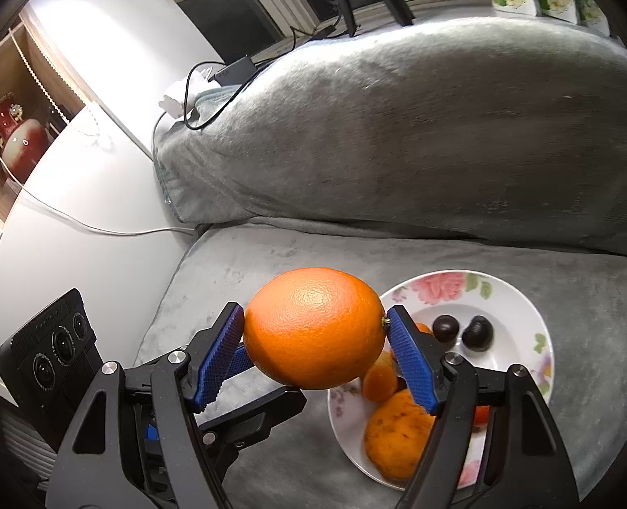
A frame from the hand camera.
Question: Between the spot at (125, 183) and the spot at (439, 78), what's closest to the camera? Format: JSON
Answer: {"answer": "spot at (439, 78)"}

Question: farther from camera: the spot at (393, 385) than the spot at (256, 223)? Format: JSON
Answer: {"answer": false}

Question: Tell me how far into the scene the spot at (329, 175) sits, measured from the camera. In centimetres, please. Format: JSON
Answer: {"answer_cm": 22.1}

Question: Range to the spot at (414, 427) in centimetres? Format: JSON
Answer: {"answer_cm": 10.9}

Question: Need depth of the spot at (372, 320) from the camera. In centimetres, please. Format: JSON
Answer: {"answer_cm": 10.3}

